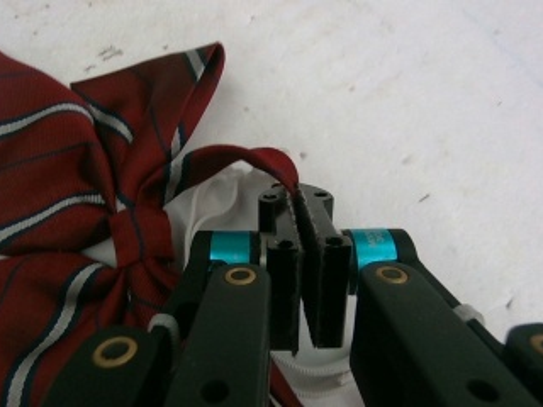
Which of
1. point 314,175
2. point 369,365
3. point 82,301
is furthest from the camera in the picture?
point 314,175

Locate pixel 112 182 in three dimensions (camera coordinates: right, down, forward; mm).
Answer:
(-51, -7, 115)

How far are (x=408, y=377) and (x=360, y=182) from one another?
86 mm

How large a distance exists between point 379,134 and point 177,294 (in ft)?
0.326

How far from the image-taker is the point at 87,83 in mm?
128

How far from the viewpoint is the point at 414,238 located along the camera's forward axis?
12.6 cm

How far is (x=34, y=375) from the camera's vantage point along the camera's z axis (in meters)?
0.095

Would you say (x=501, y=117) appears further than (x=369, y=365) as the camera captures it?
Yes

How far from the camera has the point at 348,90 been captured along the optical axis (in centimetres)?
14.4

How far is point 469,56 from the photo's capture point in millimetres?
157

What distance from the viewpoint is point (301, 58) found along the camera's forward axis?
0.147m

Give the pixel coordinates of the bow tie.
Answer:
(22,221)

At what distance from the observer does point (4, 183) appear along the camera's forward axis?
110 millimetres

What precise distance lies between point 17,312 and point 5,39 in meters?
0.104

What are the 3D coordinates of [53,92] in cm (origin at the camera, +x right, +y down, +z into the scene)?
(-7.4, -3.8, 12.0)

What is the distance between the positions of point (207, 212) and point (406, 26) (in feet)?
0.398

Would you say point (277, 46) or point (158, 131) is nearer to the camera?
point (158, 131)

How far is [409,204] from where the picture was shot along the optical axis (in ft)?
0.428
